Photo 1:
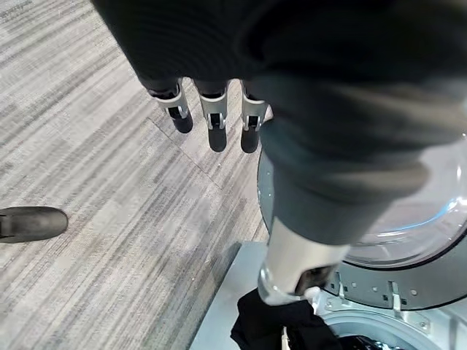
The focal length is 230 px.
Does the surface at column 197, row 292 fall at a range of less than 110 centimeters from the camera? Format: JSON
{"estimate": true}
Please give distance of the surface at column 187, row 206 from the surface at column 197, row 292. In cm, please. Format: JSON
{"estimate_cm": 23.6}
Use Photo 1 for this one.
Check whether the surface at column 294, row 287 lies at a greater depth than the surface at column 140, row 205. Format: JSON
{"estimate": false}
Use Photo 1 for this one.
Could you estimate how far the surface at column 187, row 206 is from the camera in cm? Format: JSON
{"estimate_cm": 61.9}
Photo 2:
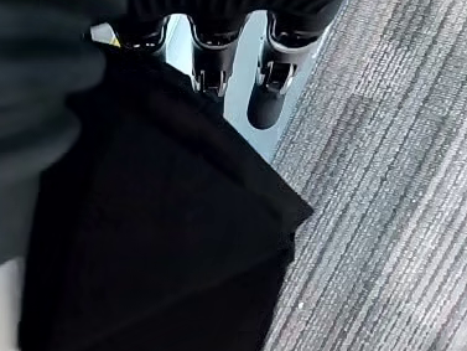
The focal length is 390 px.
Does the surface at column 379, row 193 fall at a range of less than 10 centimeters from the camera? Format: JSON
{"estimate": false}
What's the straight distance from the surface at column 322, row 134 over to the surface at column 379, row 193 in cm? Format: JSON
{"estimate_cm": 6.4}
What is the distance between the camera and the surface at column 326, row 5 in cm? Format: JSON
{"estimate_cm": 10.3}
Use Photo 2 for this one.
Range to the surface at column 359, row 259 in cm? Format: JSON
{"estimate_cm": 31.7}
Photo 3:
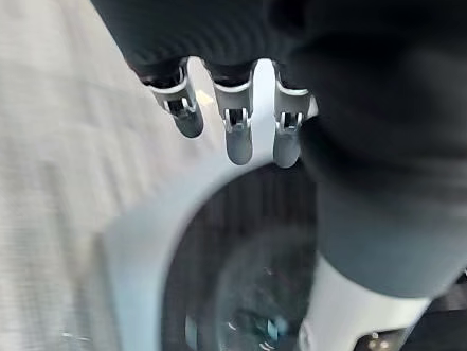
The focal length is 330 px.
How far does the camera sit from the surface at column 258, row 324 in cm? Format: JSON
{"estimate_cm": 41.7}
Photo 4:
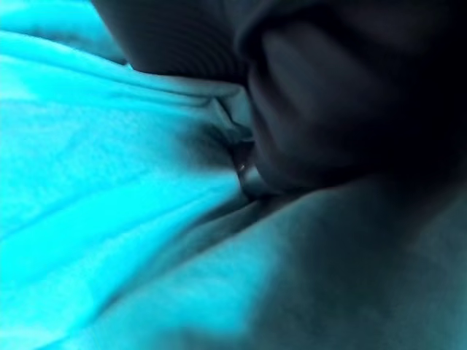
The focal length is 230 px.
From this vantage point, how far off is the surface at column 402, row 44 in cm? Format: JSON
{"estimate_cm": 7.2}
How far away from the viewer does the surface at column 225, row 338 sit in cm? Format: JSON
{"estimate_cm": 7.3}
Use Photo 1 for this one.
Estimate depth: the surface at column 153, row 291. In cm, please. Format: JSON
{"estimate_cm": 54.6}
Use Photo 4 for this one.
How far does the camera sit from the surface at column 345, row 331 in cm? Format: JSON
{"estimate_cm": 6.4}
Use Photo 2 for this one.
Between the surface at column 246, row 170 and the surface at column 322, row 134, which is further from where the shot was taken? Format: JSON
{"estimate": "surface at column 322, row 134"}
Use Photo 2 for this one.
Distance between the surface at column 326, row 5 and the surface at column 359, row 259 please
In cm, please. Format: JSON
{"estimate_cm": 25.1}
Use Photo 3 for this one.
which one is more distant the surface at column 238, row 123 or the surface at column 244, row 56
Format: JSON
{"estimate": "surface at column 238, row 123"}
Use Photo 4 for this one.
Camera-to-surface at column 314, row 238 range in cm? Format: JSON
{"estimate_cm": 7.2}
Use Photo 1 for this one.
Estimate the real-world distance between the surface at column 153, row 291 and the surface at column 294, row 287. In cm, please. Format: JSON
{"estimate_cm": 53.1}
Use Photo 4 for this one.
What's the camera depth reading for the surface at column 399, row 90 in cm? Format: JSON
{"estimate_cm": 5.3}
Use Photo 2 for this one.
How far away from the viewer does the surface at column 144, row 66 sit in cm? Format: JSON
{"estimate_cm": 10.6}
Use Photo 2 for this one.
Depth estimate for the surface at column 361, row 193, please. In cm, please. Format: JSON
{"estimate_cm": 32.5}
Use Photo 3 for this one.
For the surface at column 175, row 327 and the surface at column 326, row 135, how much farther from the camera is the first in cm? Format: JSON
{"estimate_cm": 39.4}
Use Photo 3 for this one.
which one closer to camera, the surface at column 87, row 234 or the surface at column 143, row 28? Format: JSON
{"estimate": "surface at column 143, row 28"}
